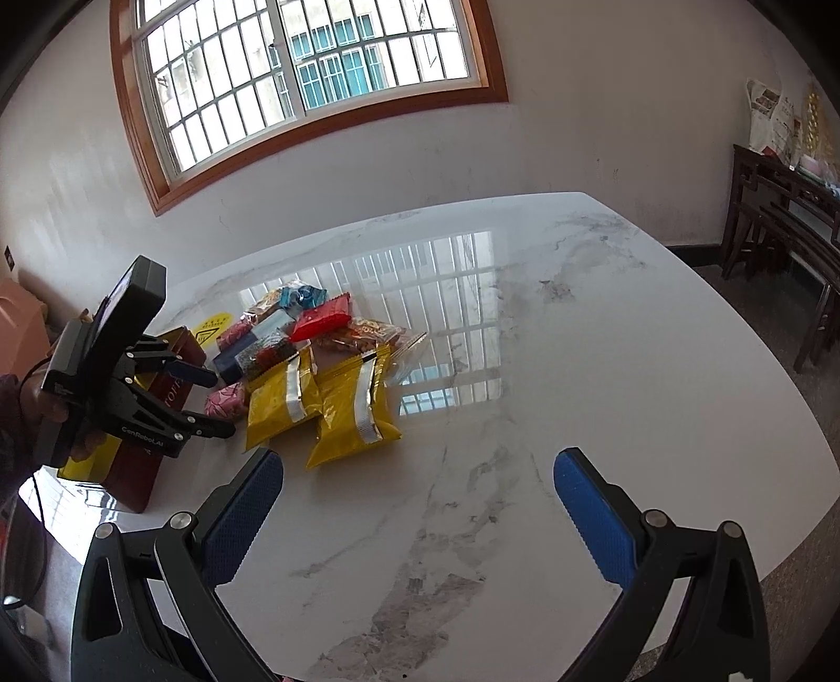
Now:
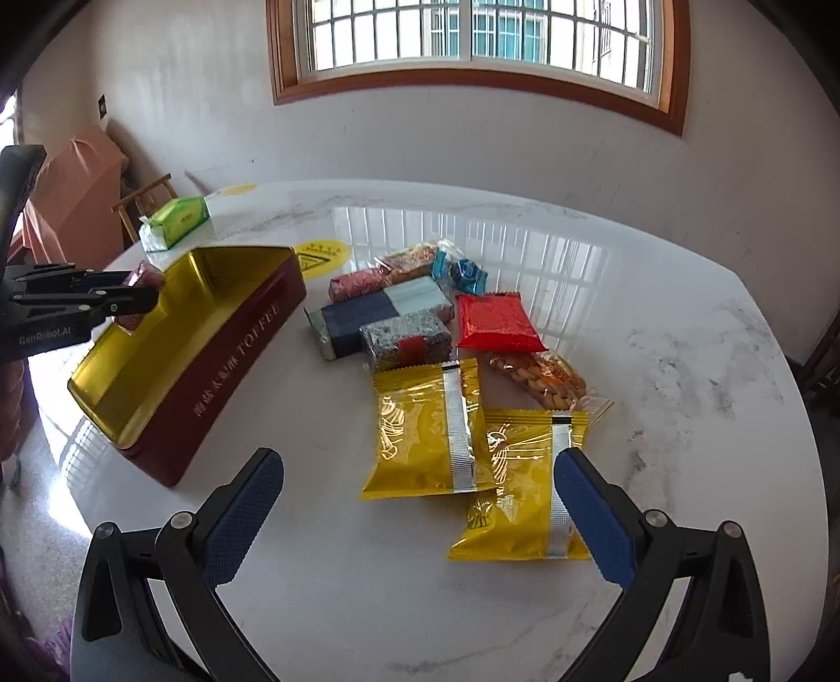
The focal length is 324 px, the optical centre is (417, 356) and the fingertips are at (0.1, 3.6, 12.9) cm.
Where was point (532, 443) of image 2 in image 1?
[348, 379]
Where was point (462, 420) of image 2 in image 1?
[296, 384]
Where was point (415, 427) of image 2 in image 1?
[266, 400]
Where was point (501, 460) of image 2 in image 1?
[327, 397]
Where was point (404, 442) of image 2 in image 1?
[260, 411]
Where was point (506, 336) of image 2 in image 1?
[319, 321]
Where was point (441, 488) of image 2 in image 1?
[286, 426]
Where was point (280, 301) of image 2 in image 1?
[186, 365]
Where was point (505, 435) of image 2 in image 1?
[333, 383]
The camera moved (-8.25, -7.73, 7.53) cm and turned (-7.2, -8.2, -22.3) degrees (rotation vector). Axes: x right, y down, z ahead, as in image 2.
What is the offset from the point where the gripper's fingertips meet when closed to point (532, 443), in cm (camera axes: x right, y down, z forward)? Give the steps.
In image 1: (348, 379)
Lens distortion: too large to triangulate
Depth by eye ≈ 17.4 cm
Right of the camera ≈ 6.7 cm
Down from the camera ≈ 5.0 cm
From the fingertips = (right, down, depth) - fingertips = (6.7, 5.0, 17.4) - (0.1, 3.6, 12.9) = (6.6, 1.4, 4.5) cm
Would closing now pinch that exact spot? no
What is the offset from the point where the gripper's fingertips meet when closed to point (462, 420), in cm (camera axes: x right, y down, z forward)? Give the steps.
In image 1: (296, 384)
Lens distortion: small
Without the rotation = (296, 384) rotated by (7.2, 8.2, 22.3) degrees = (351, 306)
Parallax in y = 306 - 420 = -114 px
Pixels from centre = 306 - 356 = -50 px
Depth = (focal length * move down - pixels from centre * move ahead) / parallax = (324 * (-7.73) - (-50) * 7.53) / (-114) = (-2504.52 - (-376.5)) / (-114) = -2128.02 / (-114) = 18.7 cm
Right of the camera = (x - centre x) * depth / focal length = (462 - 417) * 18.7 / 324 = 2.6 cm
Down from the camera = (y - centre y) * depth / focal length = (420 - 356) * 18.7 / 324 = 3.7 cm
From the fingertips = (right, down, depth) - fingertips = (2.6, 3.7, 18.7) - (0.1, 3.6, 12.9) = (2.5, 0.1, 5.8) cm
Would closing now pinch that exact spot? no
